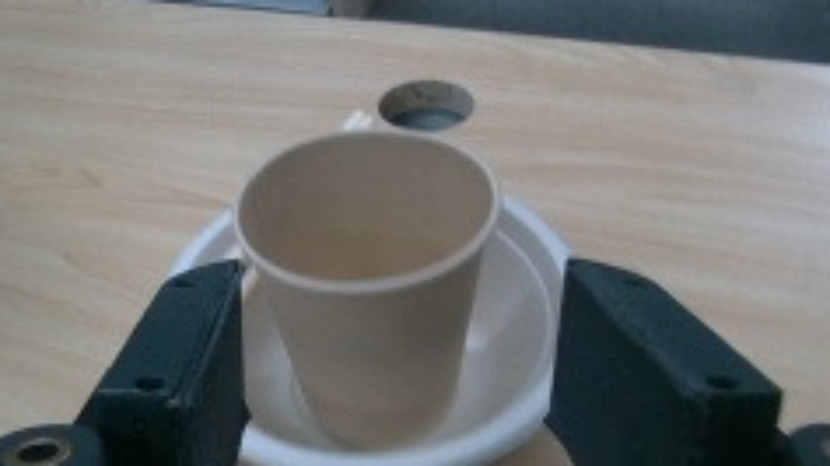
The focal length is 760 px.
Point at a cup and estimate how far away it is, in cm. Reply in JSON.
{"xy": [369, 208], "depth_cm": 24.1}
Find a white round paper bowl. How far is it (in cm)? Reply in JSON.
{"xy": [481, 439], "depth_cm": 20.5}
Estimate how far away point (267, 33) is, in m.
0.468
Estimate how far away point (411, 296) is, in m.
0.190
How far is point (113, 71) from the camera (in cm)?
45.1
